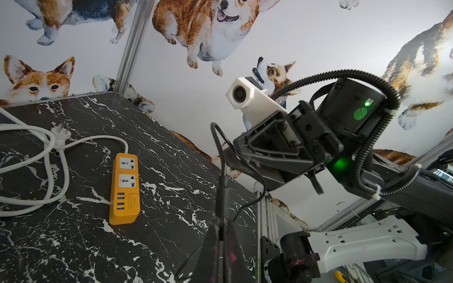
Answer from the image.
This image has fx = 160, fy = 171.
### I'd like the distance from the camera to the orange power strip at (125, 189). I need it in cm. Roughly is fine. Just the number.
35

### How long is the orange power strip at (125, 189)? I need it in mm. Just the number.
159

